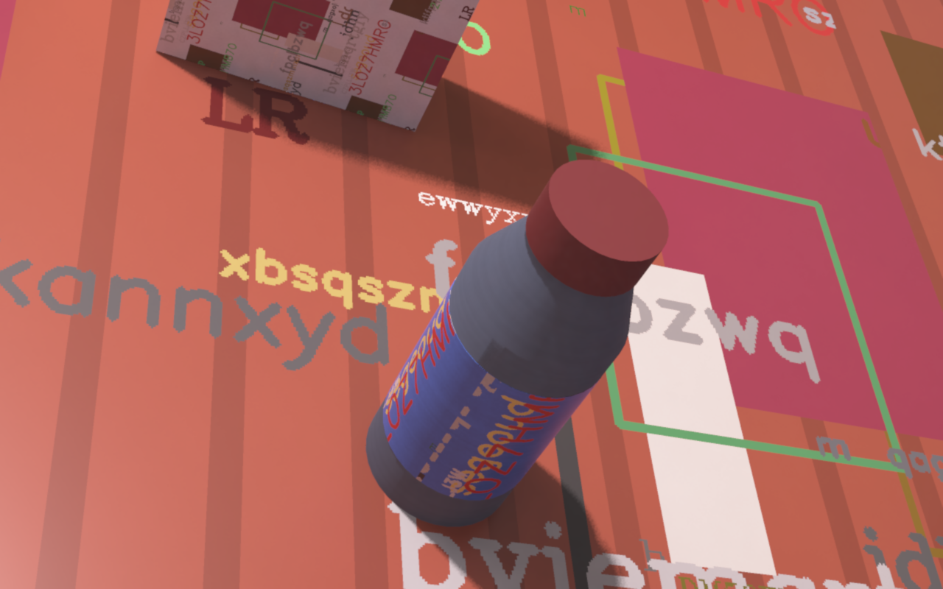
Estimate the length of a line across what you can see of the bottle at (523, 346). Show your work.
Real size ≈ 4.2 cm
Opposite edges: (448, 290), (587, 395)
Size in pixels = sqrt((587 - 448)^2 + (395 - 290)^2) = 174 px
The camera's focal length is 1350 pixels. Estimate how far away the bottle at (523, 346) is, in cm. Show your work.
Distance from the camera = focal length * real size / size in pixels = 1350 * 4.2 / 174 = 32.6 cm
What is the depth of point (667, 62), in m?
0.546
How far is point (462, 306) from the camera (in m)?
0.321
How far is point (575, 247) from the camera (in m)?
0.295
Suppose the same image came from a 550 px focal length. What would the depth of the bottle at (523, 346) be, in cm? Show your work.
Distance from the camera = focal length * real size / size in pixels = 550 * 4.2 / 174 = 13.3 cm
